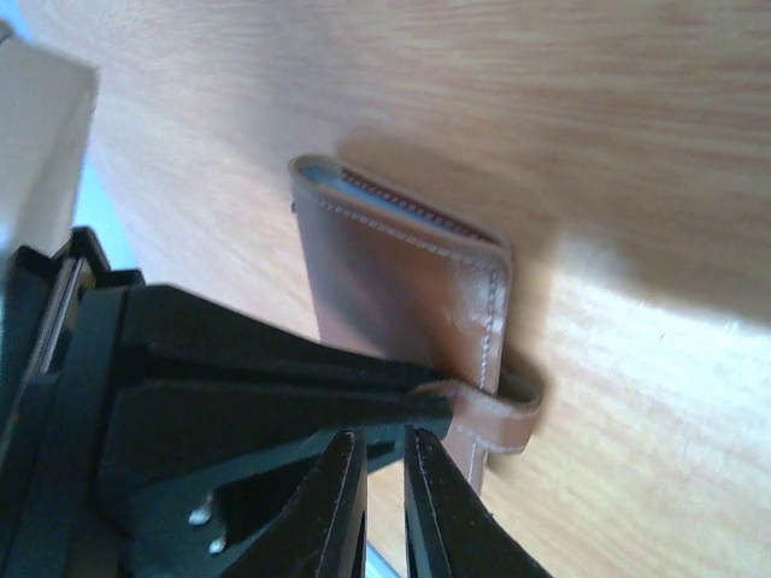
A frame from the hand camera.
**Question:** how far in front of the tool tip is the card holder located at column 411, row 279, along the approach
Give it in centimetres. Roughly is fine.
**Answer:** 4

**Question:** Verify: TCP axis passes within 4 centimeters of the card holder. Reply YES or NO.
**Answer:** YES

